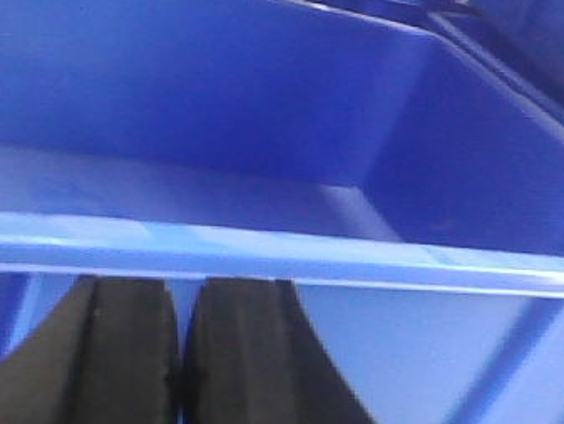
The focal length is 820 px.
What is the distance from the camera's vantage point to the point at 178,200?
66.4cm

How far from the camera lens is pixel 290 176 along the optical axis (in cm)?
78.0

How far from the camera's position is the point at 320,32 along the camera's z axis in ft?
2.33

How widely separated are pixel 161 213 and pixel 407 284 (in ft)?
0.89

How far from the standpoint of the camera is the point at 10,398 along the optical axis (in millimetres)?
81

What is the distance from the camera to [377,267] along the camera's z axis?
38.5cm

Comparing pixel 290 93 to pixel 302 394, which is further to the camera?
pixel 290 93

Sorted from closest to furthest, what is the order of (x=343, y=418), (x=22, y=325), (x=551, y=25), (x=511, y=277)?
(x=343, y=418)
(x=22, y=325)
(x=511, y=277)
(x=551, y=25)

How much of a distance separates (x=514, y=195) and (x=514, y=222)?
0.02 meters

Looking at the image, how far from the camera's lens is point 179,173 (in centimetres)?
71.6

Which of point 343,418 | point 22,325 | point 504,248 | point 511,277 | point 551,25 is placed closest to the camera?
point 343,418

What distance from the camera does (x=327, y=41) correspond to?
716 mm

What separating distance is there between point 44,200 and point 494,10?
571mm

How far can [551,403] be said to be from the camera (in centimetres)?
55.2

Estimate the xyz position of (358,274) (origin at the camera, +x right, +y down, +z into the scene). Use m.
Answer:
(0.034, 0.027, 0.381)

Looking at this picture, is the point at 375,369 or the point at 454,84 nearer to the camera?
the point at 375,369

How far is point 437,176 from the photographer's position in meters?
0.74

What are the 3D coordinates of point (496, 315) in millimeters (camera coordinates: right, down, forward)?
(110, 53, 459)

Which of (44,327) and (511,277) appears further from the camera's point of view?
(511,277)

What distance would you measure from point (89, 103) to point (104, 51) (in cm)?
4.7

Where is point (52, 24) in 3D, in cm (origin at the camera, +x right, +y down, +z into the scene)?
(-16.9, -13.9, 59.3)

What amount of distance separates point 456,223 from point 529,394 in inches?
8.15

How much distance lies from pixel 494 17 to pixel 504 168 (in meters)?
0.31
